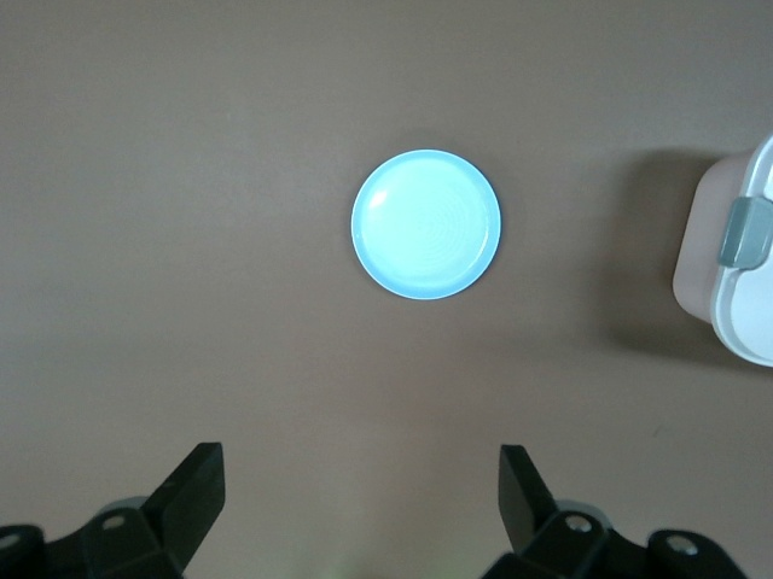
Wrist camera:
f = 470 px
[request] will need to grip the blue plate @ (425, 216), how wide is it
Give it in centimeters.
[reply] The breadth of the blue plate @ (425, 216) is about 18.5 centimetres.
[request] Need depth of the blue plate @ (425, 216) from the camera. Give it in centimeters.
[reply] The distance from the camera to the blue plate @ (425, 216) is 59.2 centimetres.
